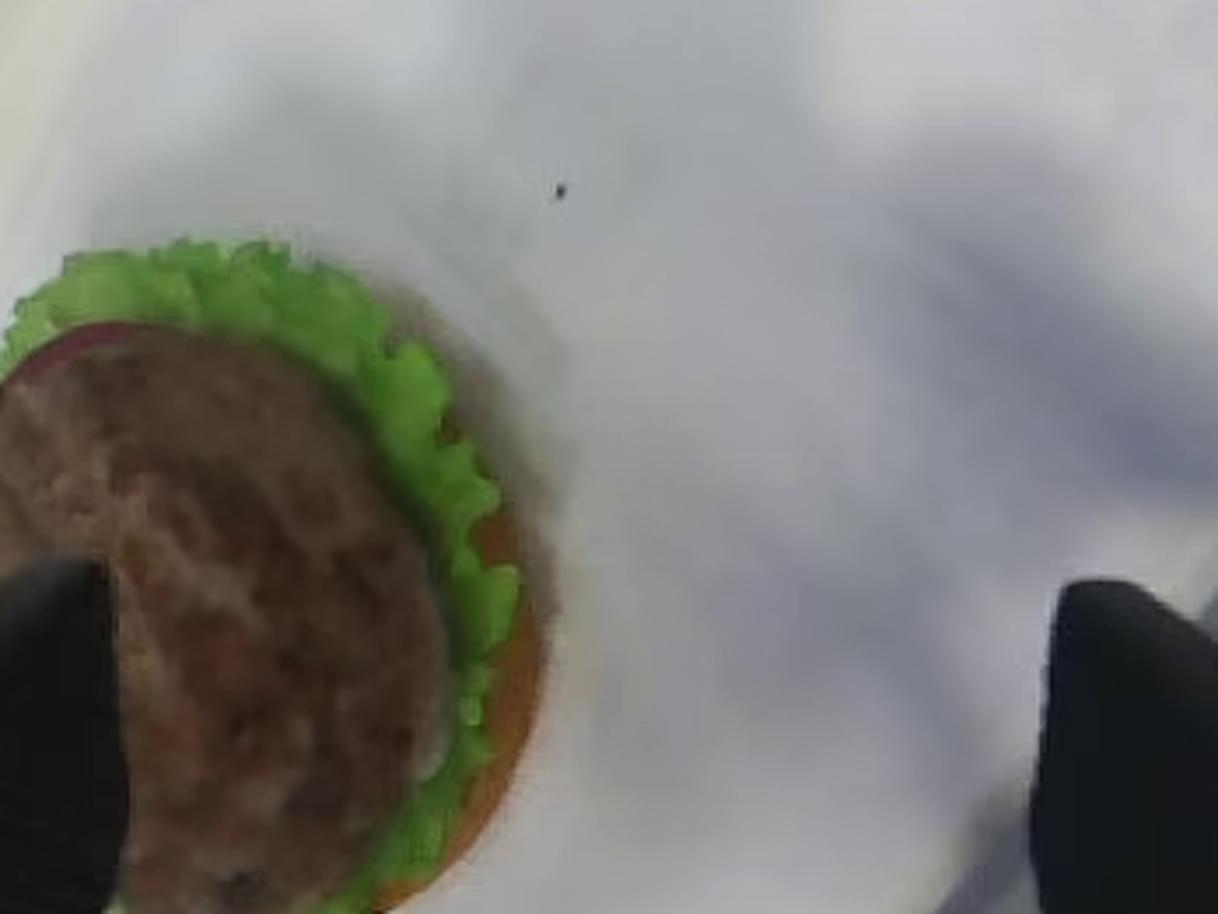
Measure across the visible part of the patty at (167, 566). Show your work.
Actual span ≈ 9.2 cm
Endpoints: (26, 369), (370, 851)
Span in the image = √((370 − 26)² + (851 − 369)²) = 592 px
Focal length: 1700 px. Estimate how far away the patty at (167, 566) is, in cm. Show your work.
Depth = focal length × actual span / span in the image = 1700 × 9.2 / 592 = 26.4 cm
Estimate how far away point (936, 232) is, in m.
0.236
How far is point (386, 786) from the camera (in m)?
0.242
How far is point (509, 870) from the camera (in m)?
0.273
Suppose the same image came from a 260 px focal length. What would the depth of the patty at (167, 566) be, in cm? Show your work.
Depth = focal length × actual span / span in the image = 260 × 9.2 / 592 = 4.0 cm
